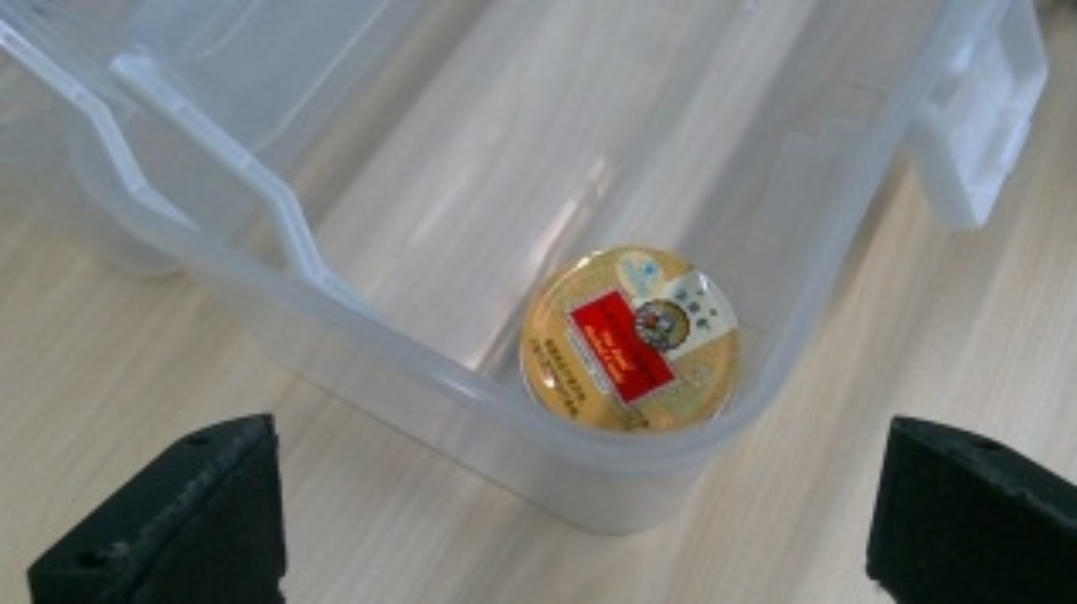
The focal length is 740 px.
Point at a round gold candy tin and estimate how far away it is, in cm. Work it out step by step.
Position in the image: (630, 324)
Opposite edges: (524, 339), (738, 339)
Apparent span = 738 − 524 = 214 px
Real span ≈ 6.8 cm
Depth = focal length × real span / apparent span = 740 × 6.8 / 214 = 23.5 cm
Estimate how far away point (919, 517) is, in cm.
8.9
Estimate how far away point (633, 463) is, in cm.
14.9
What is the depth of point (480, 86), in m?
0.315
